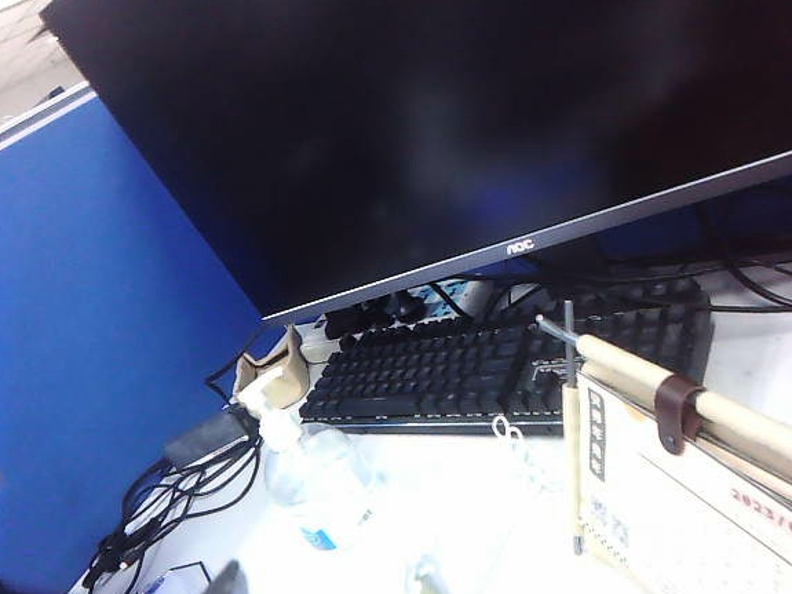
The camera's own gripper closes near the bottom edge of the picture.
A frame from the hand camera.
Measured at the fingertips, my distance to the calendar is 27 cm.
